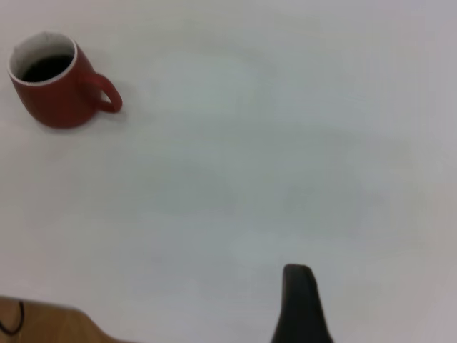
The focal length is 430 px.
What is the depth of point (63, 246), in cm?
49.6
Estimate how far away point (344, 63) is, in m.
0.623
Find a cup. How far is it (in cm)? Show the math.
Location: (59, 87)
Endpoints: (25, 106), (89, 63)
Size in the image = √((89 − 25)² + (106 − 63)²) = 77 px
Actual size ≈ 9.8 cm
Distance = focal length × actual size ÷ size in the image = 430 × 9.8 ÷ 77 = 54.7 cm
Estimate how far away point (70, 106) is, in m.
0.536
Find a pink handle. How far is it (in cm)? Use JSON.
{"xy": [97, 80], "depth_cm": 51.9}
